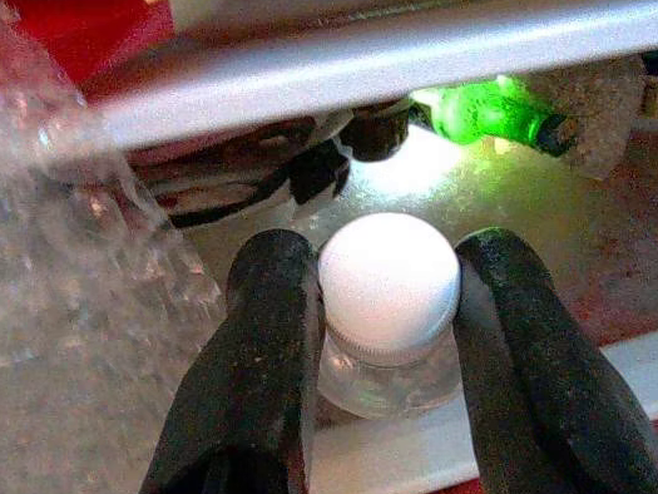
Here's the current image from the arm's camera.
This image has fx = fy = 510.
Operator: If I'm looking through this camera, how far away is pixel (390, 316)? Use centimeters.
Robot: 9.0 cm
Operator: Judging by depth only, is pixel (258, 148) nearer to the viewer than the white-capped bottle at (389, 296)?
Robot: no
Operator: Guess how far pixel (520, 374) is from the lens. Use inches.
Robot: 2.5 in
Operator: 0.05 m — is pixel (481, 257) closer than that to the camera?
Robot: no
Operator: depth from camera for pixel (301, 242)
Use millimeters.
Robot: 95 mm
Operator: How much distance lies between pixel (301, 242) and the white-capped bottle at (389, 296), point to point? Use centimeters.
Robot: 1.9 cm
